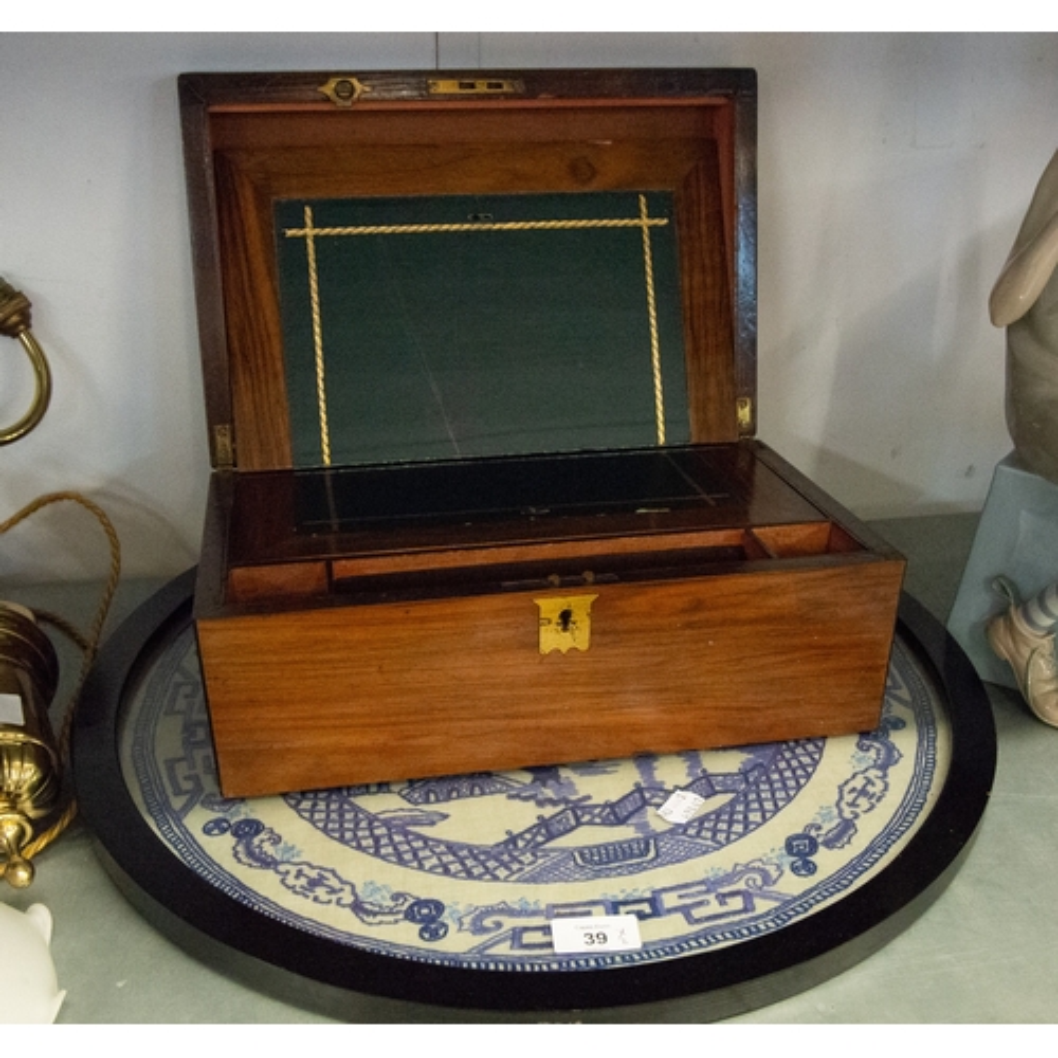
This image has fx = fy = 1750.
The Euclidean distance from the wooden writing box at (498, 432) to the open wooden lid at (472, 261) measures 102 millimetres.
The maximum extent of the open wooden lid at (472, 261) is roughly 323 millimetres.
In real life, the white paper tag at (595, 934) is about 40 millimetres long.
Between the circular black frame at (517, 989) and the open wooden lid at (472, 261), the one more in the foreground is the circular black frame.
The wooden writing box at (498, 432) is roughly 342 millimetres across.
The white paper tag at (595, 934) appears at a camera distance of 807 millimetres.
